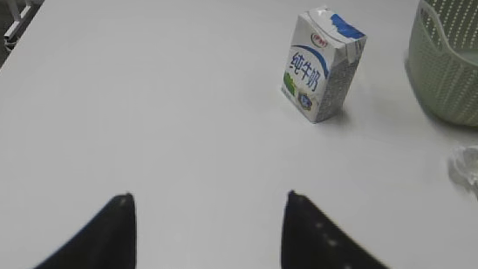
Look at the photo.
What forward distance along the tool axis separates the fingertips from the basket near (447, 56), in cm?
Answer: 32.2 cm
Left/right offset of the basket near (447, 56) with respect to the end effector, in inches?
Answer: Right: 9.5 in
